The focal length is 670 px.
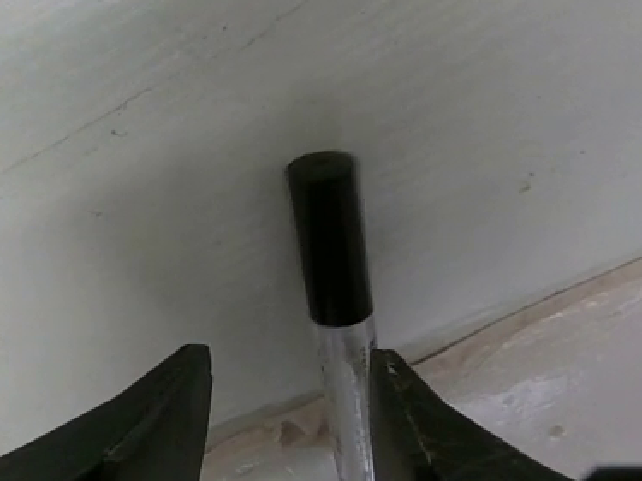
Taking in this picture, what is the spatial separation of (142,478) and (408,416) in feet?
0.128

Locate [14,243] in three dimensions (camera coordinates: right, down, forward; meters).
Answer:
(-0.062, 0.001, 0.135)

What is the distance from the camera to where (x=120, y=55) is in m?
0.119

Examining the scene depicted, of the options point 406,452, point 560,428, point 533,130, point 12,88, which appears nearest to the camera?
point 406,452

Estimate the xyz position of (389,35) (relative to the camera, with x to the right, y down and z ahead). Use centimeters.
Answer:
(1.2, -3.7, 12.4)

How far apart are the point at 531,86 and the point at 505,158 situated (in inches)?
0.61

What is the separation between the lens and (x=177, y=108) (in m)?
0.125

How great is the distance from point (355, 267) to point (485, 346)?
0.052 metres

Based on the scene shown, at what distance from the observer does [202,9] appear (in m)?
0.117

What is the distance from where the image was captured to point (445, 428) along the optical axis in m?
0.095

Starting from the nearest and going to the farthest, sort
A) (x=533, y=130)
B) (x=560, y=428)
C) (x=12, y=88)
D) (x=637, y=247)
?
(x=12, y=88) → (x=533, y=130) → (x=637, y=247) → (x=560, y=428)

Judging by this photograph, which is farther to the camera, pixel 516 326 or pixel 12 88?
pixel 516 326

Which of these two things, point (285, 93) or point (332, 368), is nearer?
point (285, 93)

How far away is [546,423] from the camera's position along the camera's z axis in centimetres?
18.7

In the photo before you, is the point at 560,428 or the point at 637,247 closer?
the point at 637,247

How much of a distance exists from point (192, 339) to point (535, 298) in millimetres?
83

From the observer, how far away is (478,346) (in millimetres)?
169

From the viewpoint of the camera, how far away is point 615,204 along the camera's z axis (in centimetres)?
15.3

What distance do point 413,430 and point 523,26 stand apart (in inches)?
3.10

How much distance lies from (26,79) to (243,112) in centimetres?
3.8

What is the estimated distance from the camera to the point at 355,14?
0.399ft

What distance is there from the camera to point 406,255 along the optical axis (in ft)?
0.498

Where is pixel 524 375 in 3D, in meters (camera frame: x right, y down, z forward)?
(0.053, 0.035, 0.174)
